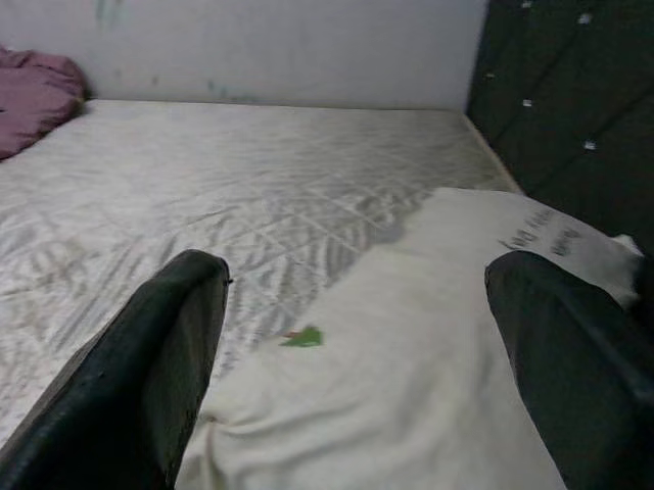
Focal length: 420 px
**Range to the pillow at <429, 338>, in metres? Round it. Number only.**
0.38

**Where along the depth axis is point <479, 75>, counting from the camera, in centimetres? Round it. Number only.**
123

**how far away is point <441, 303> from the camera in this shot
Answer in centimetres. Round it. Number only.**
41

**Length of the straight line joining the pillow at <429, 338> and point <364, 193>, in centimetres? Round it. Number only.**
58

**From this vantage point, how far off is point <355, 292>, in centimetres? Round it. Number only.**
46

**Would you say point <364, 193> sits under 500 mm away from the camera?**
no

